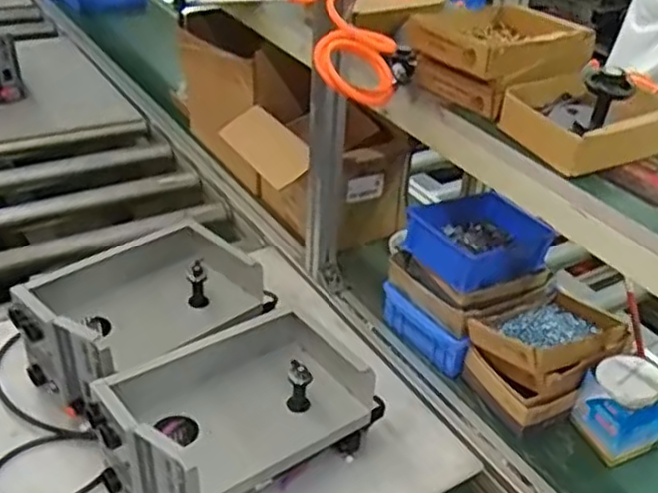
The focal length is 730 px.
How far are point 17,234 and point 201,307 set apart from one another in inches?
21.18

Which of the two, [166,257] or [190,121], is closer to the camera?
[166,257]

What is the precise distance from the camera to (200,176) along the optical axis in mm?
1574

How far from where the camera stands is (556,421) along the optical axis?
0.997 meters

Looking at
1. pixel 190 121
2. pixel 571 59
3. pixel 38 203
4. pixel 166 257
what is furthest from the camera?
pixel 190 121

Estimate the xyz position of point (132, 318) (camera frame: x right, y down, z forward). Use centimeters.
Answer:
(-26.8, 10.1, 101.8)

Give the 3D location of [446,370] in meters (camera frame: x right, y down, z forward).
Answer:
(0.179, 0.188, 1.088)

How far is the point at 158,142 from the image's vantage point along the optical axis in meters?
1.728

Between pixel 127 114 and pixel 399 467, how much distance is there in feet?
3.861

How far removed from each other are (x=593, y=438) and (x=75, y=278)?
2.390 ft

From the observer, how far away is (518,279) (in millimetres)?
1072

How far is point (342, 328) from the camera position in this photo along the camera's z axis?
1161 millimetres

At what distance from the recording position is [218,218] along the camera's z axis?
1483 mm

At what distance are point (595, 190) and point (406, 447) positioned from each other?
0.421 metres

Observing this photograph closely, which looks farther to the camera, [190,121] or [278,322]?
[190,121]

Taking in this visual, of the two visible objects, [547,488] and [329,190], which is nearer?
[547,488]

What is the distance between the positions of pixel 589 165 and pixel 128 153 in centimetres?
114.6

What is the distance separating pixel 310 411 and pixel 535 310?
38.8 cm

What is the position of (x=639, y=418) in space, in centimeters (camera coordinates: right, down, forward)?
(40.0, 22.2, 90.9)

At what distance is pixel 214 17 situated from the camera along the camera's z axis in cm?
148.5

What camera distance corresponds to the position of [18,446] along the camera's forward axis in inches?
36.90

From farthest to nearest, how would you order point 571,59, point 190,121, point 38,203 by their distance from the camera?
point 190,121 > point 38,203 > point 571,59

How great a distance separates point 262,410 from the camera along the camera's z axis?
89.0 centimetres
